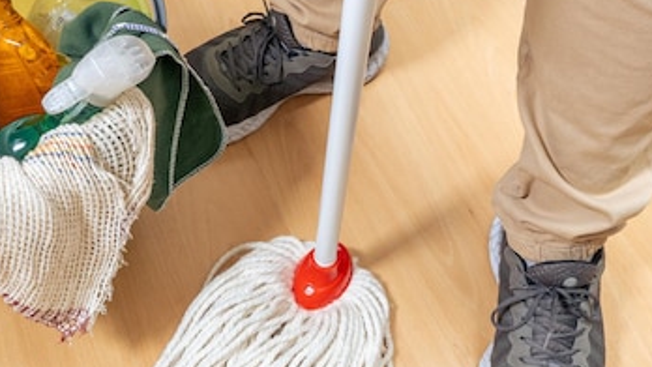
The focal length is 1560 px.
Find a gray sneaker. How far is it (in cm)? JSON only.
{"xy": [544, 364], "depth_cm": 142.2}
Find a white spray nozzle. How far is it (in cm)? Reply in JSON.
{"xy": [102, 73], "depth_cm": 126.9}
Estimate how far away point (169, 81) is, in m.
1.337
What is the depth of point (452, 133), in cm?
161.8
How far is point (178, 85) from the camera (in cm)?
134.5
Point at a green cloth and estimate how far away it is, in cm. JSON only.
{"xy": [163, 92], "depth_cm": 133.3}
